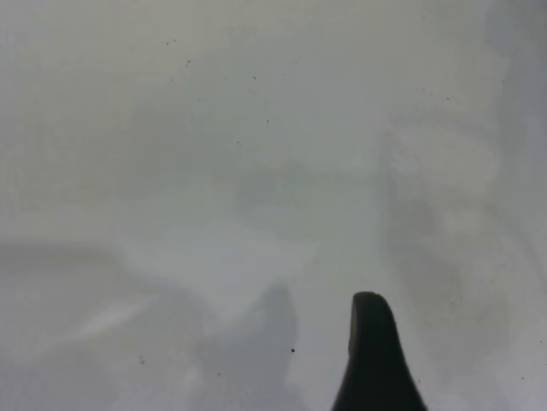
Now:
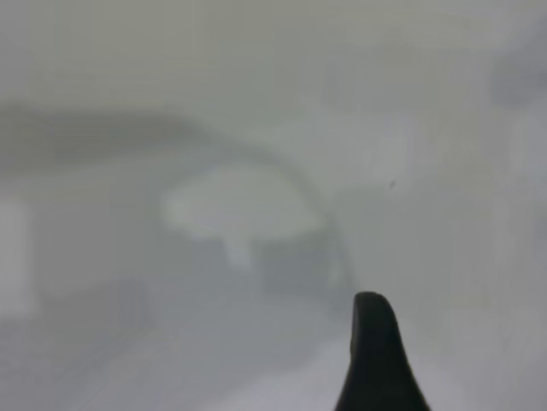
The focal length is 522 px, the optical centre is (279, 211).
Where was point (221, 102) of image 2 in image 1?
[90, 265]
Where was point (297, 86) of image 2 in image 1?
[182, 242]
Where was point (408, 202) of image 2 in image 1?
[311, 360]
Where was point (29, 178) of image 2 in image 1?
out of view
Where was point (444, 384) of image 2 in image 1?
out of view
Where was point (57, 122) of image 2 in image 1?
out of view
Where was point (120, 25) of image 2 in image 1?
out of view
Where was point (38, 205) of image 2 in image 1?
out of view
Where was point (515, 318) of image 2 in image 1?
out of view
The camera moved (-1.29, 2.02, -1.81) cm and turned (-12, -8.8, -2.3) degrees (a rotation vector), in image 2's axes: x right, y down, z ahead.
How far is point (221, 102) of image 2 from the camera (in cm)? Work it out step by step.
In image 1: (90, 265)
Lens distortion: small
With the camera's turn undone = (90, 265) rotated by (12, 8.8, 2.3) degrees = (177, 149)
Shift in y = 149 - 102 = 47 px
Pixels from centre = 149 - 211 = -62 px
Depth = (focal length × move down - pixels from centre × move ahead) / shift = (522 × 2.02 - (-62) × (-1.81)) / 47 = (1054.44 - 112.22) / 47 = 942.22 / 47 = 20.0 cm
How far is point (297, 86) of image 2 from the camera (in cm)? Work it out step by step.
In image 1: (182, 242)
Lens distortion: small
With the camera's turn undone = (182, 242) rotated by (12, 8.8, 2.3) degrees = (264, 130)
Shift in y = 130 - 86 = 44 px
Pixels from centre = 130 - 211 = -81 px
Depth = (focal length × move down - pixels from centre × move ahead) / shift = (522 × 2.02 - (-81) × (-1.81)) / 44 = (1054.44 - 146.61) / 44 = 907.83 / 44 = 20.6 cm
